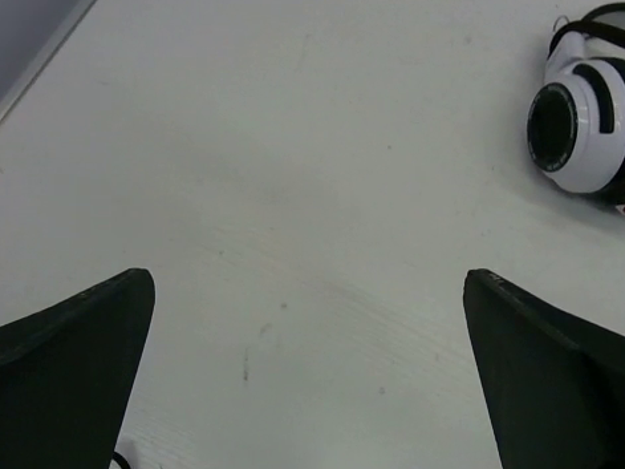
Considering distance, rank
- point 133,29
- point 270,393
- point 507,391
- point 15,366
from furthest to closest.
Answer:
1. point 133,29
2. point 270,393
3. point 507,391
4. point 15,366

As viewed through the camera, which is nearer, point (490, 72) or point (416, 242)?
point (416, 242)

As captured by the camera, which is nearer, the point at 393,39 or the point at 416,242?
the point at 416,242

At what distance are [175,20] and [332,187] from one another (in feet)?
0.66

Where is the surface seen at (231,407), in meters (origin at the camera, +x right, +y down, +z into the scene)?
(-0.055, 0.118, 0.360)

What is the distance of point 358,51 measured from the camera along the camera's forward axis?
441 millimetres

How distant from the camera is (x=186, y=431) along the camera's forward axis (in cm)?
35.5

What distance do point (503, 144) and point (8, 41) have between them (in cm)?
42.1

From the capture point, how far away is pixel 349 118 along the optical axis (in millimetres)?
423

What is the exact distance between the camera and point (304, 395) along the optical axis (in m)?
0.36

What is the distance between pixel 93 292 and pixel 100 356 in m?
0.01

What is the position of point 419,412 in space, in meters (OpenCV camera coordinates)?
(0.076, 0.125, 0.364)

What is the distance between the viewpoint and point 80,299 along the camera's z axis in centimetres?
12.0

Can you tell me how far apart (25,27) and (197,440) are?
14.39 inches

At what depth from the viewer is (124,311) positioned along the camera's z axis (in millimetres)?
133

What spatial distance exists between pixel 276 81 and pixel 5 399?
0.38 meters

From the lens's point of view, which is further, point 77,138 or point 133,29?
point 133,29

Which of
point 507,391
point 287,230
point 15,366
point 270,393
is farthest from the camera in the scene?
point 287,230

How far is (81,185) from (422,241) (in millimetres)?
264

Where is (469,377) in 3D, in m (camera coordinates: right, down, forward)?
(0.113, 0.103, 0.372)

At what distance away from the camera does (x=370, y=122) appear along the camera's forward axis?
0.42 meters

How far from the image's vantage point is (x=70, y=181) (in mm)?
398

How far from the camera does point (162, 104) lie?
0.42m
